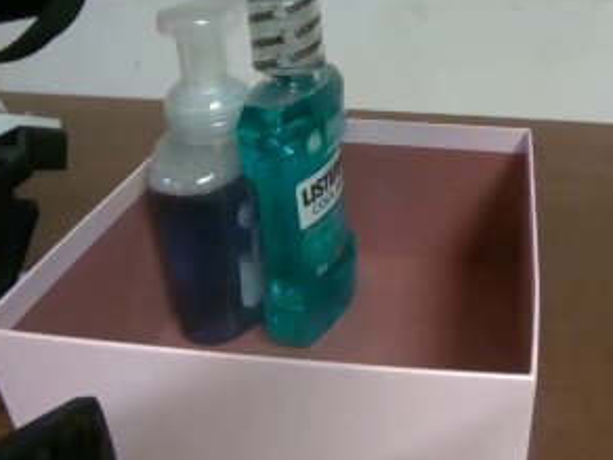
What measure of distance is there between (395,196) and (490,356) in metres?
0.111

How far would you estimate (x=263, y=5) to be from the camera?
29.7 centimetres

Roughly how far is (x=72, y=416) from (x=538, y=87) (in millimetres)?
560

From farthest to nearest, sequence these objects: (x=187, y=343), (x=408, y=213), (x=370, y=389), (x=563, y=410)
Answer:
1. (x=408, y=213)
2. (x=187, y=343)
3. (x=563, y=410)
4. (x=370, y=389)

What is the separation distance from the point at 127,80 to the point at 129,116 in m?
0.052

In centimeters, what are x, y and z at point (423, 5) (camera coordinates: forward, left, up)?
(57.0, -10.0, 19.4)

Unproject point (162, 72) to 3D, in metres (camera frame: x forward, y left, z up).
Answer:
(0.677, 0.133, 0.151)

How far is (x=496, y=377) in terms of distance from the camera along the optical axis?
209 millimetres

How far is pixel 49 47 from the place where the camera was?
0.696 meters

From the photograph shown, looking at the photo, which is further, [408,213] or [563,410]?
[408,213]

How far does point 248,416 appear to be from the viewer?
0.245m

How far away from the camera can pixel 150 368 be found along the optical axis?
0.244m

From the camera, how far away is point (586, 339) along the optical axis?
1.148 ft

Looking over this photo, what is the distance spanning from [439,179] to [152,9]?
0.375m

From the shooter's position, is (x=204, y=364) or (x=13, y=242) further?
(x=13, y=242)

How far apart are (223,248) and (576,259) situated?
219mm

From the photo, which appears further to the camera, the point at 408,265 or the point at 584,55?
the point at 584,55

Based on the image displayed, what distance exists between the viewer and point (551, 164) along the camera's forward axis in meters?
0.521

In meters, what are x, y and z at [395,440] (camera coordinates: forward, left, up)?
(0.234, -0.031, -0.071)

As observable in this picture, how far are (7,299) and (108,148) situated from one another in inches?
13.98

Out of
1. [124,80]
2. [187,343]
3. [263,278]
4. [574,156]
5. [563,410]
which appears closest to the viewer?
[563,410]

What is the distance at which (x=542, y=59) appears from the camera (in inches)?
22.24

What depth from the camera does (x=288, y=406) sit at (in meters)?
0.237
